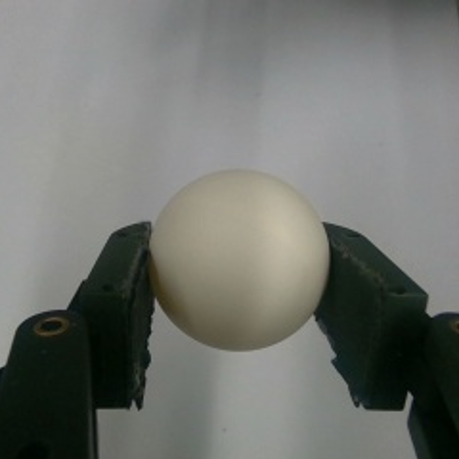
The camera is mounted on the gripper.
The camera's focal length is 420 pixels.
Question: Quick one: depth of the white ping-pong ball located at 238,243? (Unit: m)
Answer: 0.080

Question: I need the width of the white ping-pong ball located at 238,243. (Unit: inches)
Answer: 1.4

